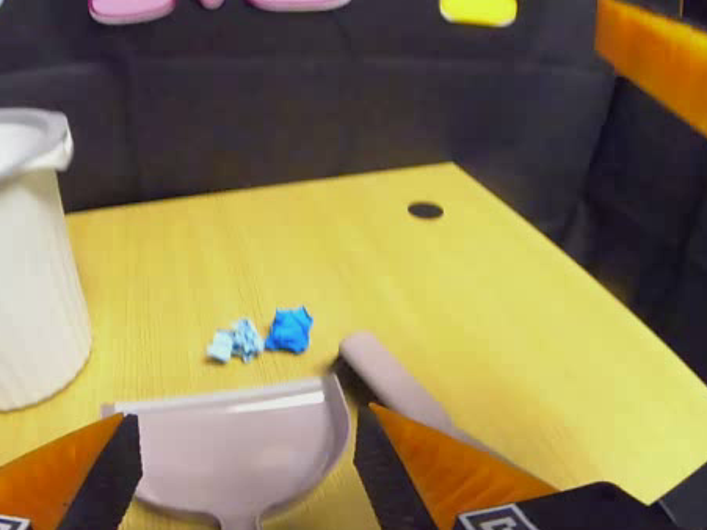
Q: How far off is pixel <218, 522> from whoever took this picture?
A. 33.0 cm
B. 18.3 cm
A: A
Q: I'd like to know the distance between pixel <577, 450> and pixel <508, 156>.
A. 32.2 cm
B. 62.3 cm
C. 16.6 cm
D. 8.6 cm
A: B
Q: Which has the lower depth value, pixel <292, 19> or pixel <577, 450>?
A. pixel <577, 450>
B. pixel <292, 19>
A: A
